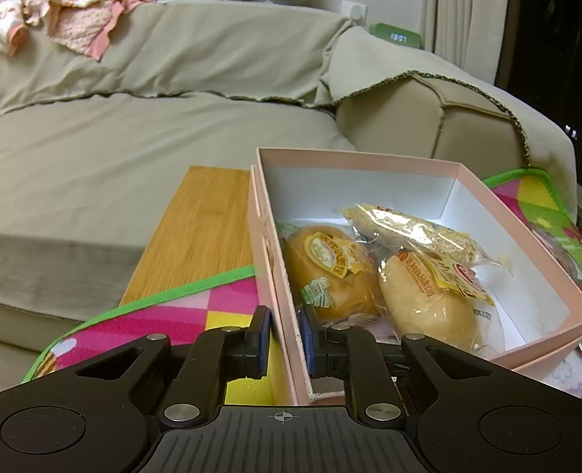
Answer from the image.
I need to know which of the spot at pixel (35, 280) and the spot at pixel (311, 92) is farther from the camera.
The spot at pixel (311, 92).
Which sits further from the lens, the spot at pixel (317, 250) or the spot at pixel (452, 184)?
The spot at pixel (452, 184).
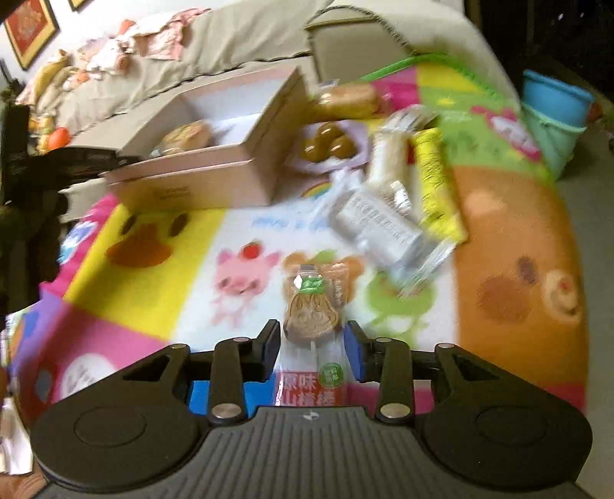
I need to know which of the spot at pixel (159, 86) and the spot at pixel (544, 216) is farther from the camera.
The spot at pixel (159, 86).
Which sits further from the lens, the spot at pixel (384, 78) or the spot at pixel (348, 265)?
The spot at pixel (384, 78).
